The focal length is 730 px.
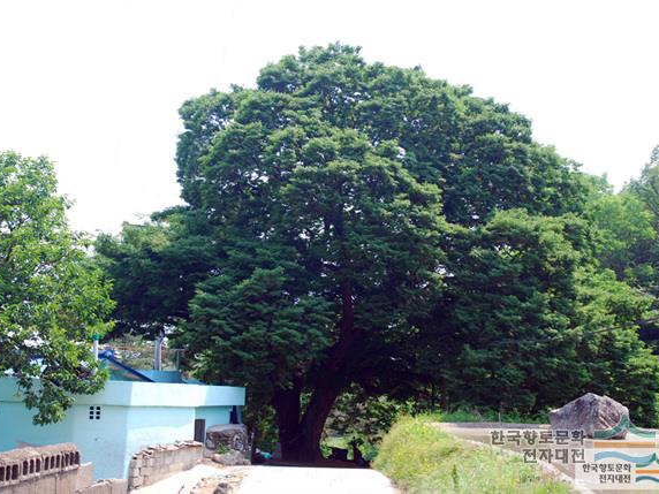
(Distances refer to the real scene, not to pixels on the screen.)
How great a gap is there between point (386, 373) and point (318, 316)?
19.7 feet

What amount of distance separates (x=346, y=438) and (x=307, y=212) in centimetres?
2388

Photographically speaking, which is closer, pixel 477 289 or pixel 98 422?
pixel 98 422

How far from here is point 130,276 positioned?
22.8 meters

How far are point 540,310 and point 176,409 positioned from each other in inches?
414

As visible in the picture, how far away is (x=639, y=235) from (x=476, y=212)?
35.7 feet

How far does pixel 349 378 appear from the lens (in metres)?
25.3

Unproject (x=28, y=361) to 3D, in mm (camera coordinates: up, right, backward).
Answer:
(-2390, -6313, -15166)

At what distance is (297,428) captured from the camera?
24969mm

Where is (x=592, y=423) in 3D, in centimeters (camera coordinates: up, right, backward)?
(-298, 445, -1242)

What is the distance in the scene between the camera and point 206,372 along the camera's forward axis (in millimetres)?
20770

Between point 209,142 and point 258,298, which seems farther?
point 209,142

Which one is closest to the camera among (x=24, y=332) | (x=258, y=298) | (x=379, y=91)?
(x=24, y=332)

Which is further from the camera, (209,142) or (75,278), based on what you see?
(209,142)

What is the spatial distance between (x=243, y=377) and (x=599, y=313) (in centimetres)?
1081

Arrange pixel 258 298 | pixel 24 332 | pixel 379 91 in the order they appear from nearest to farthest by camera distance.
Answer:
pixel 24 332 < pixel 258 298 < pixel 379 91

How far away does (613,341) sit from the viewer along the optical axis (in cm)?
2218

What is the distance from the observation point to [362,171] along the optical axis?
21051 millimetres

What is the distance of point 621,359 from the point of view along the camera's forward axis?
22204 mm

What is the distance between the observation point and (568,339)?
20.6m

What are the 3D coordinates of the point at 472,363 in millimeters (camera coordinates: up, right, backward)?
(-3220, 3968, -20244)

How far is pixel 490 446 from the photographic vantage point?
1101 cm

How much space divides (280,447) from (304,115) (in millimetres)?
11350
